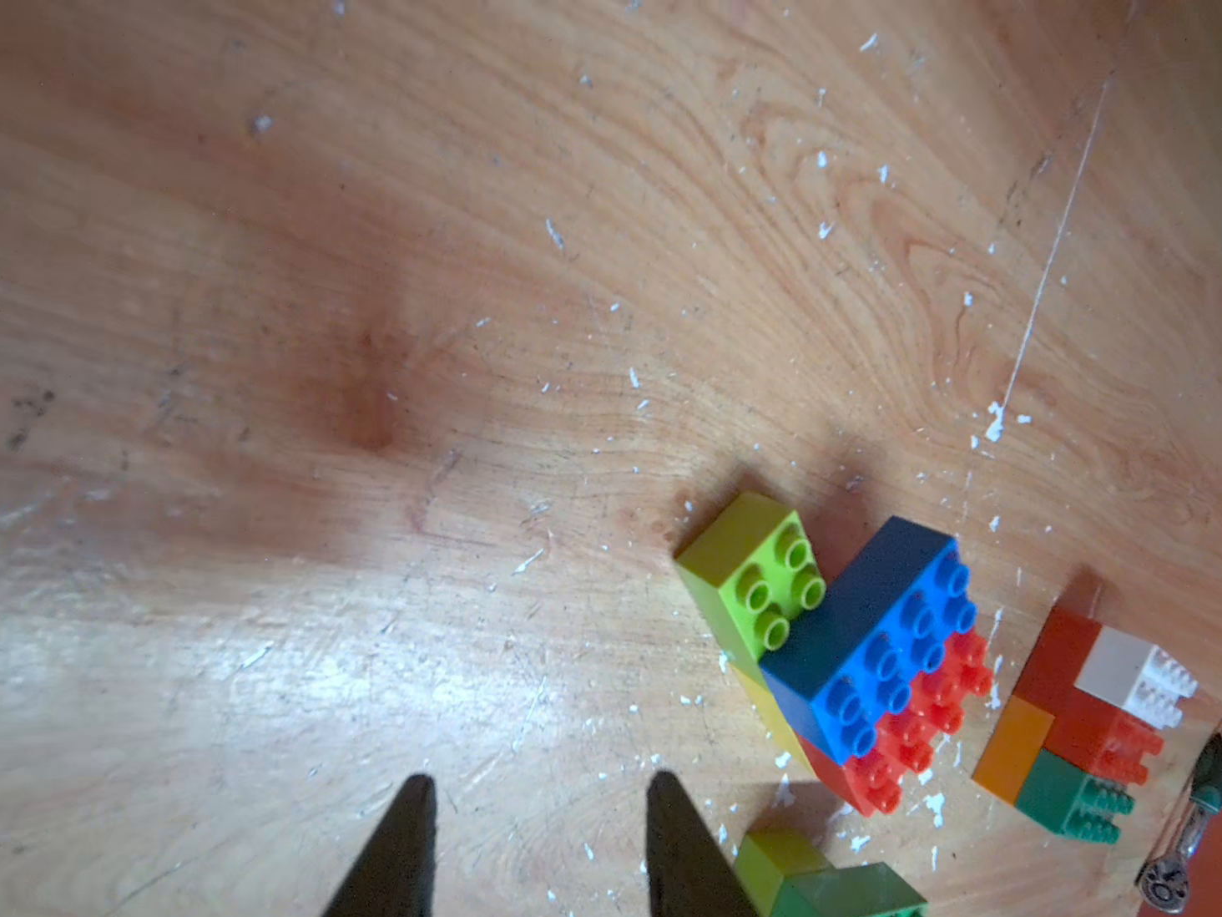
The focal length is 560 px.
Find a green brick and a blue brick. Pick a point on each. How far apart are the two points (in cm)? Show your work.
Green brick: pixel (1074, 802), depth ~ 26.3 cm
Blue brick: pixel (874, 635), depth ~ 15.6 cm
Offset across the image ~ 18.7 cm
Depth offset = 26.3 - 15.6 = 10.7 cm
Distance = sqrt(offset across the image**2 + depth offset**2) = sqrt(18.7**2 + 10.7**2) = 21.5 cm
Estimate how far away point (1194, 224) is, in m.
0.258
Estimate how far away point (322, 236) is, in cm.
11.0
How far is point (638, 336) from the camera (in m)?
0.146
